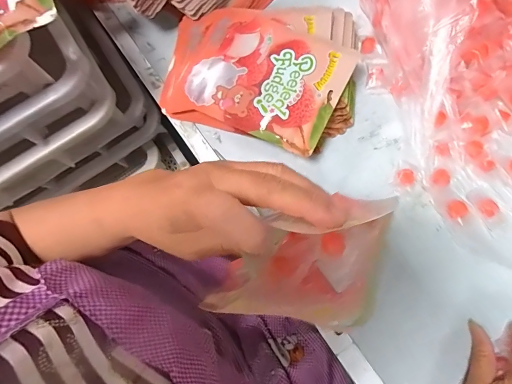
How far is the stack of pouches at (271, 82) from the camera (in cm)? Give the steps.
Endpoints: (160, 96), (354, 96)
True size ≈ 26.5 cm
Size in pixels = 354 - 160 = 194 px
Focal length ≈ 310 px
Depth = focal length · true size / size in pixels = 310 · 26.5 / 194 = 42.3 cm
